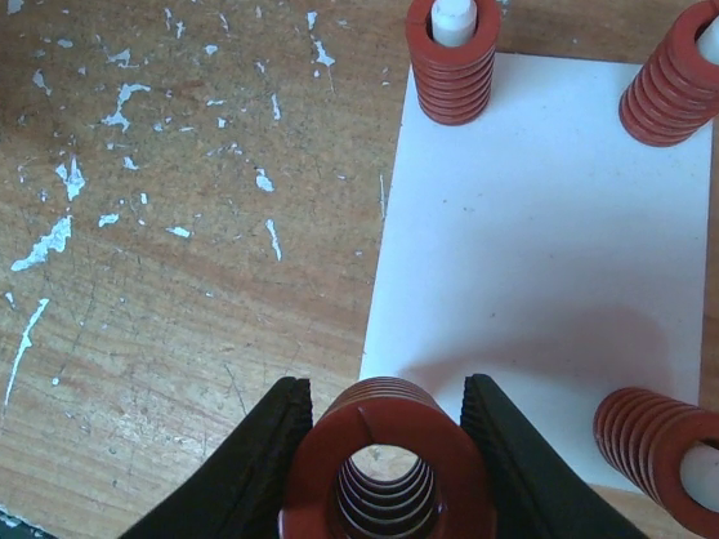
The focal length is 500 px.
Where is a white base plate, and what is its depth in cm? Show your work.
Position in the image: (540, 267)
Edges: (383, 237), (702, 289)
Size in pixels = sqrt((702 - 383)**2 + (289 - 237)**2) = 323 px
Actual size ~ 11.8 cm
Depth = focal length * actual size / size in pixels = 500 * 11.8 / 323 = 18.3 cm
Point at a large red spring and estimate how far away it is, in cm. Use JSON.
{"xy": [678, 90], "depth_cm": 15.5}
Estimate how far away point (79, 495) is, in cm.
21.1
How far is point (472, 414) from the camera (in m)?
0.08
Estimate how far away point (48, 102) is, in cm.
25.0
